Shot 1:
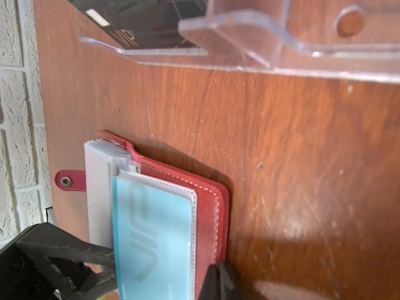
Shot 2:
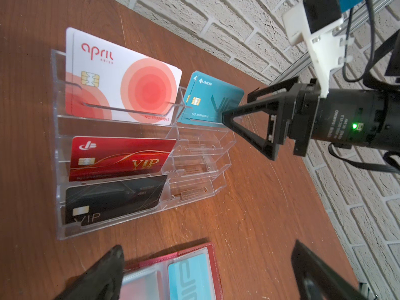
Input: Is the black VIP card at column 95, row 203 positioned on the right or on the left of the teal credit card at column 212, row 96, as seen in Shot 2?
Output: left
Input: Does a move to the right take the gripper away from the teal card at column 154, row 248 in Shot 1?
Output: yes
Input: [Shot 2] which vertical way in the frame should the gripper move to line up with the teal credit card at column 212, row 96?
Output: up
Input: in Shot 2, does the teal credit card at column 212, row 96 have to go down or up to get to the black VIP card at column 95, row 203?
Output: down
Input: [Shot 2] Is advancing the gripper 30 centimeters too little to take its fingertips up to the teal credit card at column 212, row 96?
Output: no
